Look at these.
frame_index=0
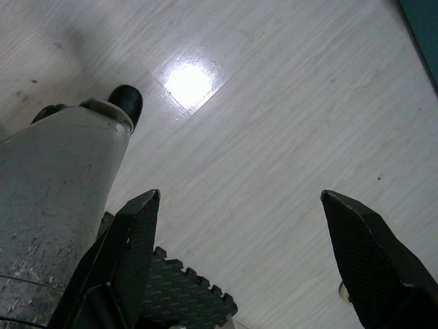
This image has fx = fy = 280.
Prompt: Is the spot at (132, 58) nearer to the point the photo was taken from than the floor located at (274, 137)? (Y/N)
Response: Y

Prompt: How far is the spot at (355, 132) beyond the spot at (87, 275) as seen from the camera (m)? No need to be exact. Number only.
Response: 0.63

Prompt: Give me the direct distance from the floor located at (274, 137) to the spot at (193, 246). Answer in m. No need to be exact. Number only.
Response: 0.33

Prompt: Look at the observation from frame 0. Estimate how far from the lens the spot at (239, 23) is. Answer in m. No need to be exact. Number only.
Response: 0.58

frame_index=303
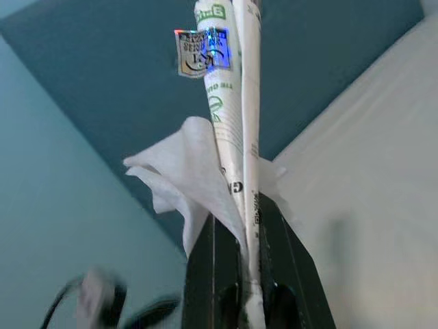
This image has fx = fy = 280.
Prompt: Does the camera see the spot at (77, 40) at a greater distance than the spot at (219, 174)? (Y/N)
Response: Y

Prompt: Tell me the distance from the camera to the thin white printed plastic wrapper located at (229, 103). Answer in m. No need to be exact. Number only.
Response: 0.11

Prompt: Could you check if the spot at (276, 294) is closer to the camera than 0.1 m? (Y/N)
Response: Y

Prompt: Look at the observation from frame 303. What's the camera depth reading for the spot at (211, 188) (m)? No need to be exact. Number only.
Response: 0.08

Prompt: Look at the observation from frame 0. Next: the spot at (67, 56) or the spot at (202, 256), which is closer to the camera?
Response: spot at (67, 56)

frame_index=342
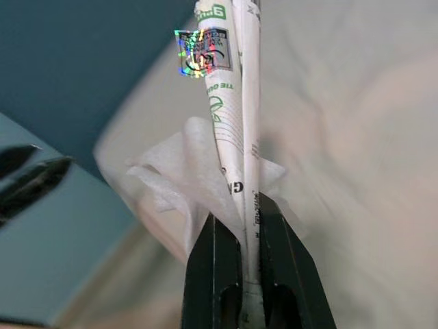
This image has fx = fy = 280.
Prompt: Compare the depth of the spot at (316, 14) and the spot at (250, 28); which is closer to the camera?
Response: spot at (250, 28)

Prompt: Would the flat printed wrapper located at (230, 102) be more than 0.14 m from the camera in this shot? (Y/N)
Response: N

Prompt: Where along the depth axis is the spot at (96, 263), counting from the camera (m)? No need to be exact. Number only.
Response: 0.87

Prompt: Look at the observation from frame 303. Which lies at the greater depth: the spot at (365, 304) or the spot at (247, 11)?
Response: spot at (365, 304)

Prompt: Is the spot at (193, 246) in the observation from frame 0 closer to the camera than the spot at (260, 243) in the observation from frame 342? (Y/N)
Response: N

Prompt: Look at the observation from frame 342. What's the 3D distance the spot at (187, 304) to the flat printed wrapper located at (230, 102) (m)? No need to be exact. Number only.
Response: 0.07

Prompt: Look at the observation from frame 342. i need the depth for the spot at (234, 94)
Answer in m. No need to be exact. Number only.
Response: 0.11

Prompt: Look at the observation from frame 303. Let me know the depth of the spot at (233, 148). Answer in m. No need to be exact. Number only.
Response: 0.10

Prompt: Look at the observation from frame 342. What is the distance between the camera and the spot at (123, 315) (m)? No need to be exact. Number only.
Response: 0.82

